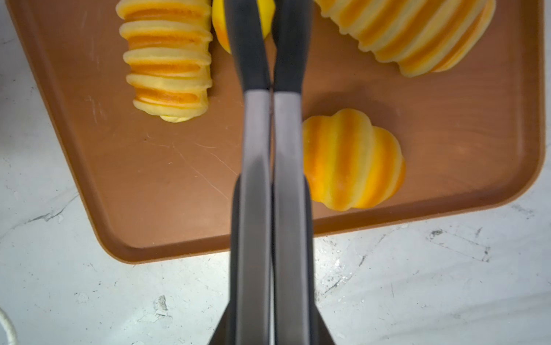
Query: Who is nearer to the camera, the surface at (336,74) or the surface at (39,118)?
Result: the surface at (336,74)
Query: The surface at (332,239) or the surface at (310,293): which one is farther away from the camera?
Result: the surface at (332,239)
Query: What's the depth of the surface at (368,253) in this frame?
Result: 22.6 cm
Query: please estimate depth for the surface at (198,167)
Result: 22.1 cm
